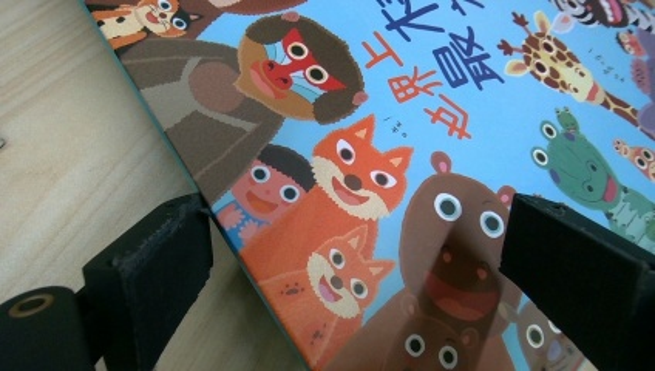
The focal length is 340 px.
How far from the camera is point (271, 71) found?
0.099 m

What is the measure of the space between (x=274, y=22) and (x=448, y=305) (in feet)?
0.323

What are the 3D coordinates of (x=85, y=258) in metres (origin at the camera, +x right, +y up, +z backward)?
(-0.080, -0.024, -0.110)

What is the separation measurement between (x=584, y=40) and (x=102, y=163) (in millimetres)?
213

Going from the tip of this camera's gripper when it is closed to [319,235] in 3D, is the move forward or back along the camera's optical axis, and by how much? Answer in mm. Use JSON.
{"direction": "back", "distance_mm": 26}

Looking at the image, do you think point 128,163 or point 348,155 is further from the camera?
point 128,163

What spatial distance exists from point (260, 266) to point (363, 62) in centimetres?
7.1

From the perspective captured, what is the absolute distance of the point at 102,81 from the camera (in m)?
0.130

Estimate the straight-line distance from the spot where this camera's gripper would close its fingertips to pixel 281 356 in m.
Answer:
0.057

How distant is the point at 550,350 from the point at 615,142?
0.092 metres

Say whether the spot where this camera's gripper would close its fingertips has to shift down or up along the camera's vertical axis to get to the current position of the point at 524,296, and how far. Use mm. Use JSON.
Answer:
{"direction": "down", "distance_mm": 25}

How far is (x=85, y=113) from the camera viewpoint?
0.124m

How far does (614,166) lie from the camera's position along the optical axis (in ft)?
0.420

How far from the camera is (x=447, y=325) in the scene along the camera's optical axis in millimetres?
89

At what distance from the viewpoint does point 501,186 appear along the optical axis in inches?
4.16

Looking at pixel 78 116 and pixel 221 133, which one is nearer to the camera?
pixel 221 133

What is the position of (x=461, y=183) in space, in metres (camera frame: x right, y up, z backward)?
(0.041, 0.001, -0.102)

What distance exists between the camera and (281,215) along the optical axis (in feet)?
0.285

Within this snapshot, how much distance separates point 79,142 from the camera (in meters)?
0.121

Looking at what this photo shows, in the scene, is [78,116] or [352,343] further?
[78,116]

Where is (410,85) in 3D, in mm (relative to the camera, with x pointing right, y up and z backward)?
(27, 33, -110)

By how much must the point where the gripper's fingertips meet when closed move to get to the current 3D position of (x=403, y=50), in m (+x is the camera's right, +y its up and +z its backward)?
(0.017, 0.054, -0.003)

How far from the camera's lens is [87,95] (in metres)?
0.127

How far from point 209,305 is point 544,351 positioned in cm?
10.4

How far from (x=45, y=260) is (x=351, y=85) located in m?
0.112
